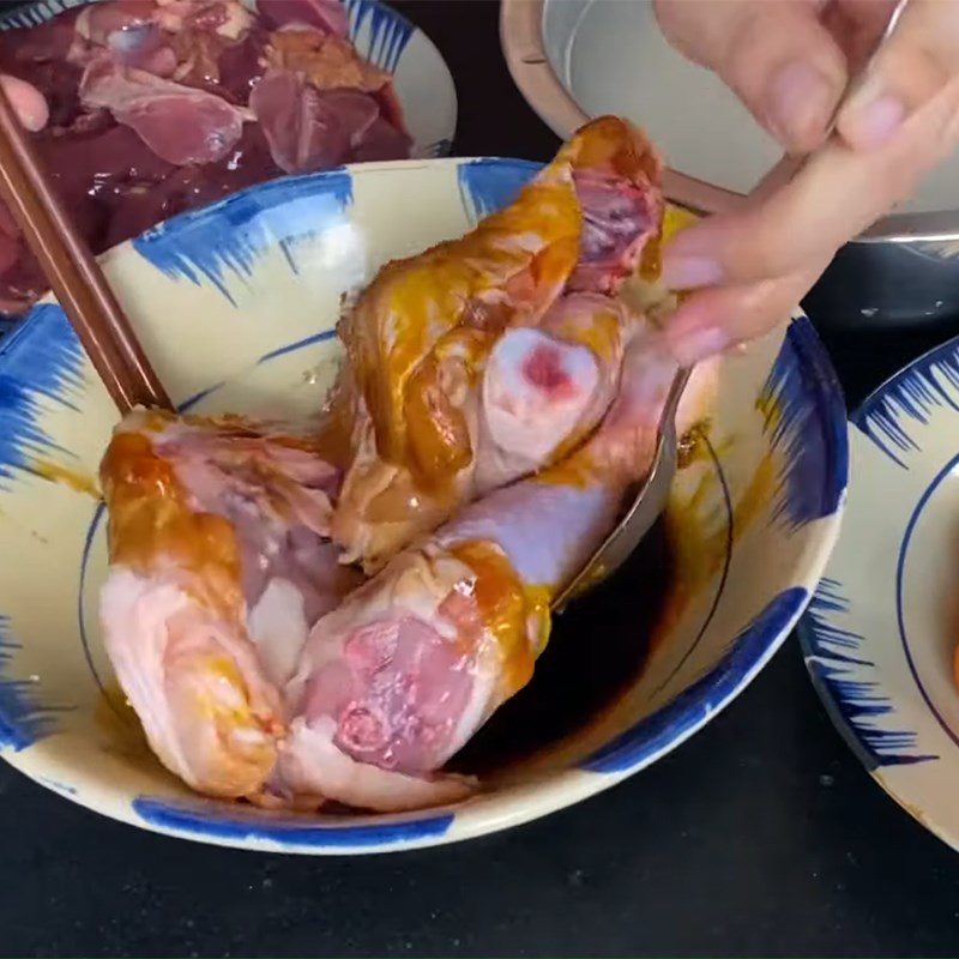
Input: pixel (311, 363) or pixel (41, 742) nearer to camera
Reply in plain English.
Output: Looks like pixel (41, 742).
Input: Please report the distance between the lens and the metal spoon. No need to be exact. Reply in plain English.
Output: I'd say 18in.
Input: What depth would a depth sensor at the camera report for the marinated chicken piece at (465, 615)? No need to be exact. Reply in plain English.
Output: Depth: 16in.
